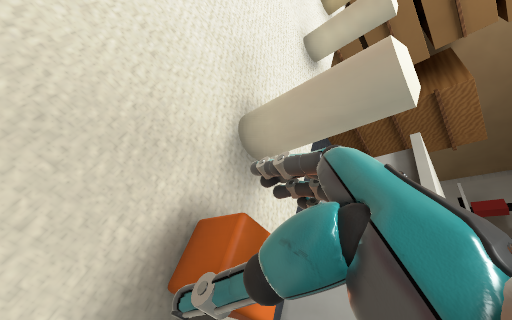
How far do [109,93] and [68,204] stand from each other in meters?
0.072

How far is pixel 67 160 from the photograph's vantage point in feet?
0.392

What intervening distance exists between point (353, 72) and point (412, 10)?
6.627ft

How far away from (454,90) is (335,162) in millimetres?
2437

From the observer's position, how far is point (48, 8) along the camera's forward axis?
0.132 metres

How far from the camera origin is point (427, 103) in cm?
196.1

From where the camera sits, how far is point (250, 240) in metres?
0.135

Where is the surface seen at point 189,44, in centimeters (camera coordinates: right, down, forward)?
(-6.3, -10.9, 21.1)

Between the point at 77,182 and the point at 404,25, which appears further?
the point at 404,25

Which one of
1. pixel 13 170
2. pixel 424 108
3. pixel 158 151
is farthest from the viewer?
pixel 424 108

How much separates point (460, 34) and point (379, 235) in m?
2.281

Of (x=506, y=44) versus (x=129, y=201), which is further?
(x=506, y=44)

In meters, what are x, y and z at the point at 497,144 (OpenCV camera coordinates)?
(2.979, -0.191, 2.767)

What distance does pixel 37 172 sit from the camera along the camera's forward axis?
0.110m

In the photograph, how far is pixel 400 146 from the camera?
2.323 metres

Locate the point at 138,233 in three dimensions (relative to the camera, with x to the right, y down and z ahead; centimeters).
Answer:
(-7.1, 4.5, 13.6)

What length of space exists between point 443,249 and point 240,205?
174mm

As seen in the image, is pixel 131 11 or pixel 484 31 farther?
pixel 484 31

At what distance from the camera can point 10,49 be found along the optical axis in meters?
0.114

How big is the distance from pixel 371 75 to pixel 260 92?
153 mm

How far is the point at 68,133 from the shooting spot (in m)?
0.123

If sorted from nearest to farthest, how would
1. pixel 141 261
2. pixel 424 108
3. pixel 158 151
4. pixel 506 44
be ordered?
pixel 141 261 < pixel 158 151 < pixel 424 108 < pixel 506 44

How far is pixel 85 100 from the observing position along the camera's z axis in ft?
0.438
